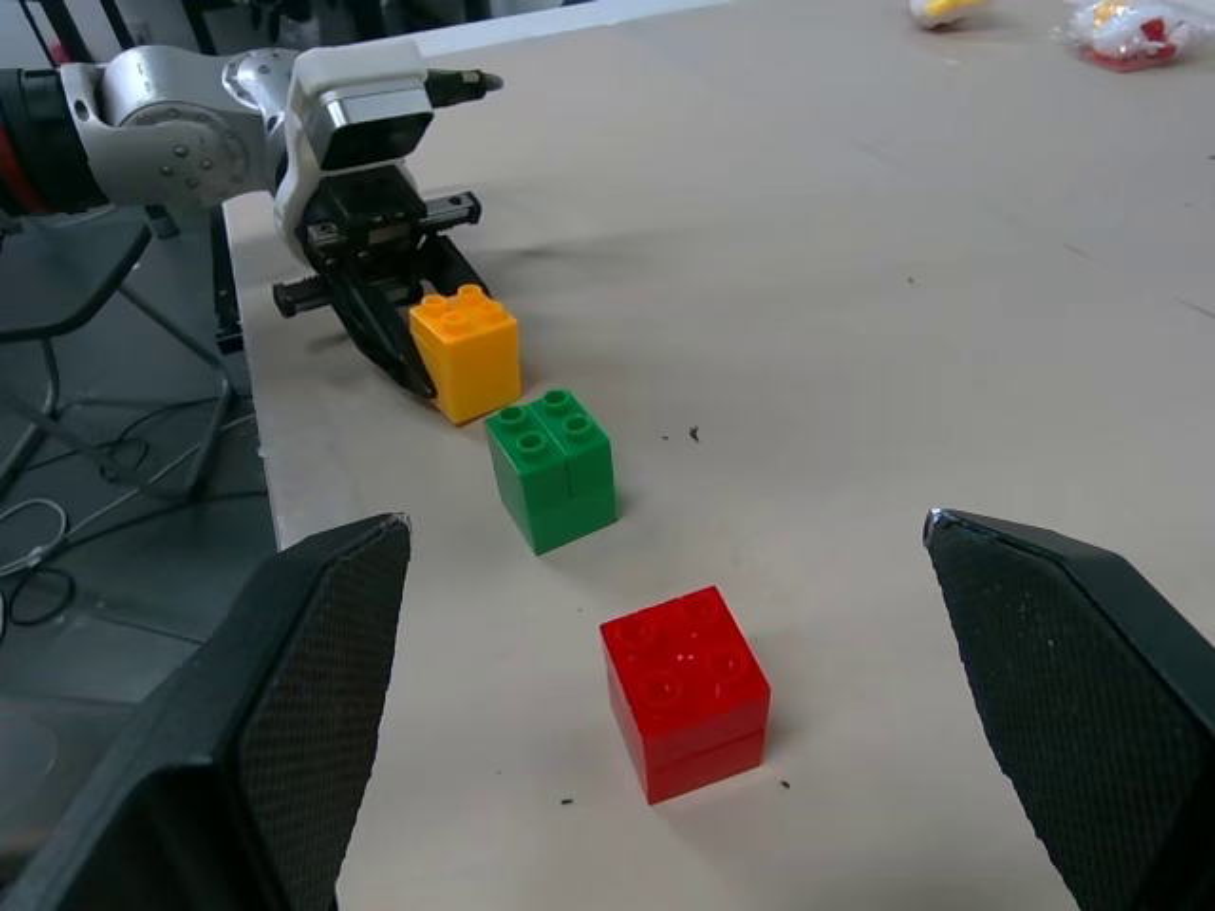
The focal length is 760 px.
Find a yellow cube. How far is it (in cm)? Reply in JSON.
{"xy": [466, 336], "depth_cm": 27.1}
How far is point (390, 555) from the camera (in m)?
0.088
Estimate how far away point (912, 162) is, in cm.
45.0
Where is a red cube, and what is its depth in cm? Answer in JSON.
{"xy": [690, 691], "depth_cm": 16.2}
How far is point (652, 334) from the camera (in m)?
0.329
